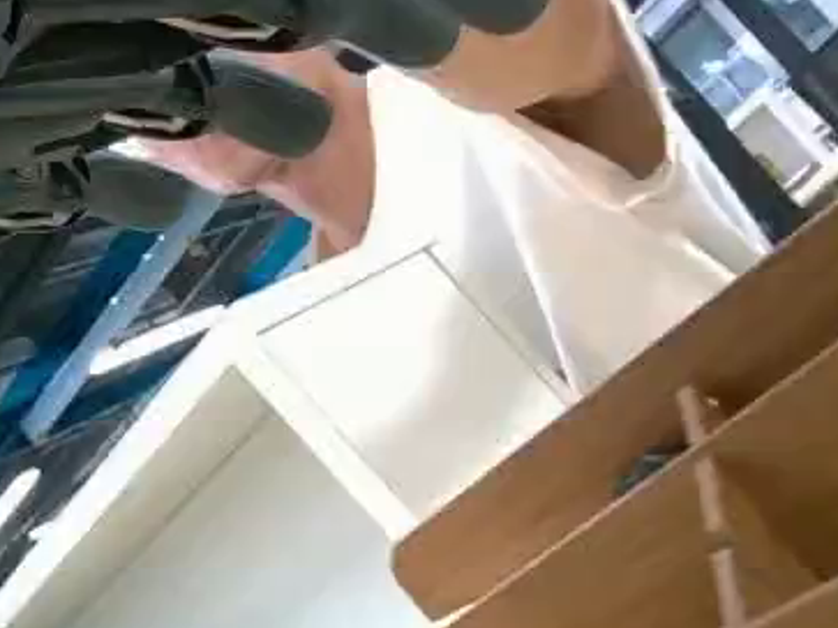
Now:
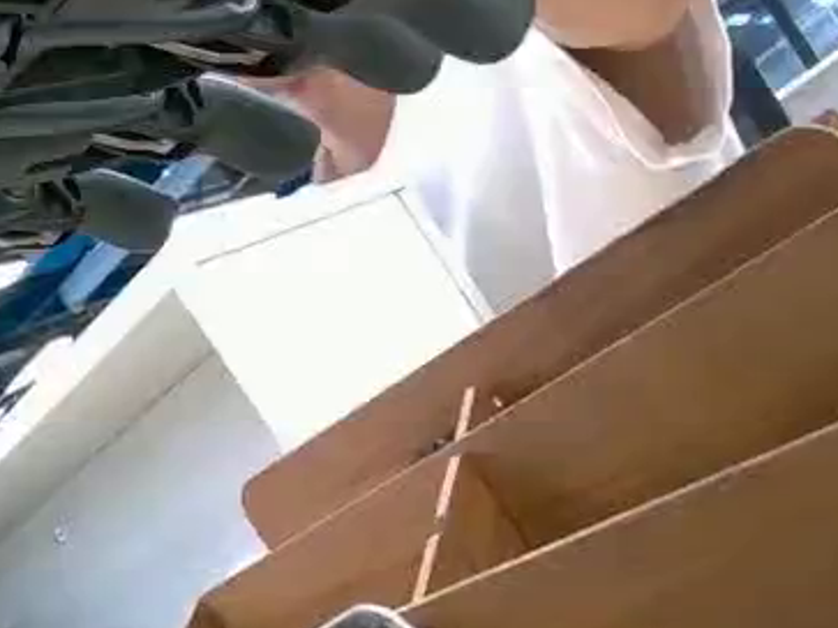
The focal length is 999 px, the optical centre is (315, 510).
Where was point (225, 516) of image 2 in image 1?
[282, 612]
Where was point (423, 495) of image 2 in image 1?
[670, 512]
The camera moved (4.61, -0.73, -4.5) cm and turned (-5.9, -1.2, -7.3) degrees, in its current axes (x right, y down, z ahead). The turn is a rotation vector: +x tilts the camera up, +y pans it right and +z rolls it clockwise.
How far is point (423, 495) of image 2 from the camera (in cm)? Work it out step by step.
In image 1: (670, 512)
Lens distortion: small
Corrected for the turn = (670, 512) rotated by (5.9, 1.2, 7.3) degrees = (698, 456)
Disparity in x = 698 - 423 = 275 px
Pixels from centre = 698 - 315 = 383 px
Depth = (focal length · move right - pixels from centre · move ahead) / disparity = (999 · 4.61 - 383 · (-4.5)) / 275 = (4605.39 - (-1723.5)) / 275 = 6328.89 / 275 = 23.0 cm
